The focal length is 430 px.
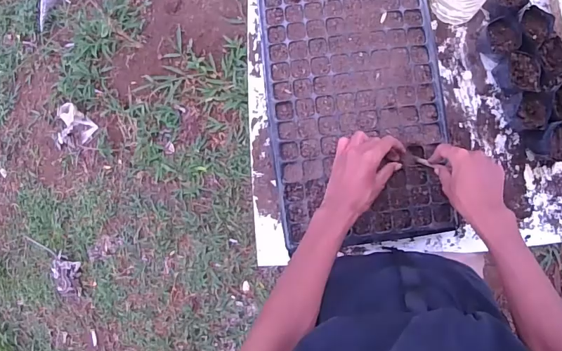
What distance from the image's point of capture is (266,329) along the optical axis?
17.12 inches

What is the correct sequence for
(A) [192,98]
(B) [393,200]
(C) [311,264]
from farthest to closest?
1. (A) [192,98]
2. (B) [393,200]
3. (C) [311,264]

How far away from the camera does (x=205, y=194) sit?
148.3 cm

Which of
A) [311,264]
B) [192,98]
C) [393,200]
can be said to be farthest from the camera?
[192,98]

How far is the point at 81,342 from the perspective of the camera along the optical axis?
5.308 feet

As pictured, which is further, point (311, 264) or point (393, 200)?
point (393, 200)

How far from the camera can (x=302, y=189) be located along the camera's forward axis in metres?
0.67

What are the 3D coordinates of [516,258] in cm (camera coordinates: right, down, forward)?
(26.7, 9.9, 43.6)

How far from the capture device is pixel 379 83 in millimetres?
645

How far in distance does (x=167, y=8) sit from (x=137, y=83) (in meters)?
0.30

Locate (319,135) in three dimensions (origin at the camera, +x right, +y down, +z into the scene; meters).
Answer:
(0.059, -0.061, 0.663)

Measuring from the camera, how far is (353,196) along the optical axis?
0.56 metres

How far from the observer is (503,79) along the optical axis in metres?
0.62

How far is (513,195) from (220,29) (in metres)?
1.15

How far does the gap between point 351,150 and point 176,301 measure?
116.5 cm

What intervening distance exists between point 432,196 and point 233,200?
93.3 centimetres

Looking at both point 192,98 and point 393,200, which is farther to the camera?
point 192,98

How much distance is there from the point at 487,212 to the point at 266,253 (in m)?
0.37

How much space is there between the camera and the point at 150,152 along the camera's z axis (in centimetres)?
152.6

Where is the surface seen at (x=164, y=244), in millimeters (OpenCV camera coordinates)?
(-426, 249, 1514)

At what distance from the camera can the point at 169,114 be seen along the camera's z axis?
1.51 metres

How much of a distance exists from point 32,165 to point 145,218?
67.6 centimetres
